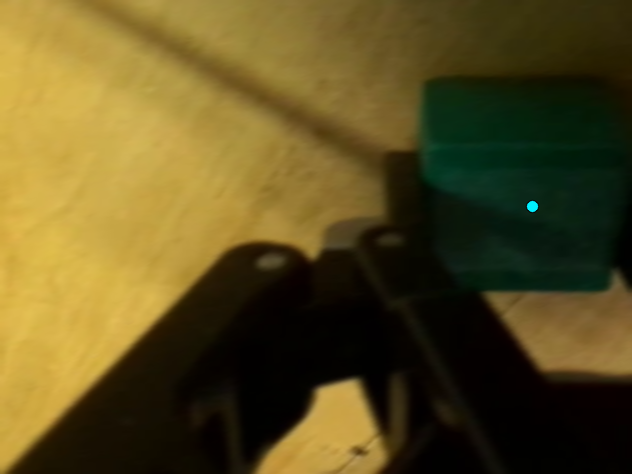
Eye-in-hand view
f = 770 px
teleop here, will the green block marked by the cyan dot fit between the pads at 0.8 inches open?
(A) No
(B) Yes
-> A
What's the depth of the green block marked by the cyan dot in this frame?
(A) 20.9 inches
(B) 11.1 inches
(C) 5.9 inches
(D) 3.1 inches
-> C
